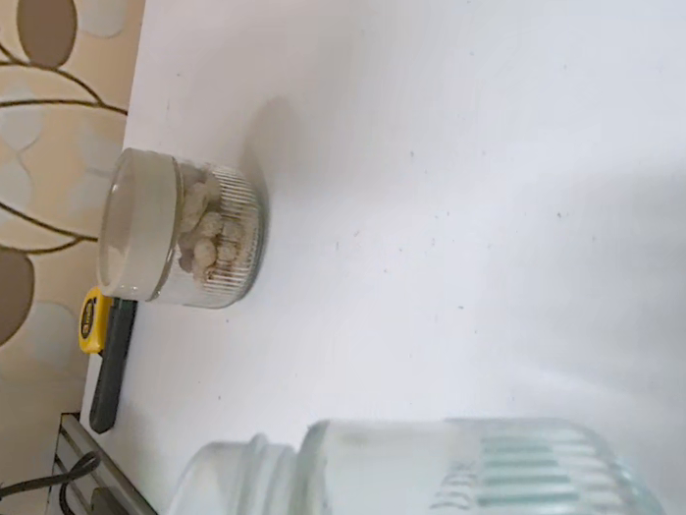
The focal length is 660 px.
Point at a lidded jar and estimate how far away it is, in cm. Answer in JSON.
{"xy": [183, 226], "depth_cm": 36.5}
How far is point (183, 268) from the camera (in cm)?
37.0
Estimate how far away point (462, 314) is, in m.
0.24
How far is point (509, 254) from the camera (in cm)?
22.6
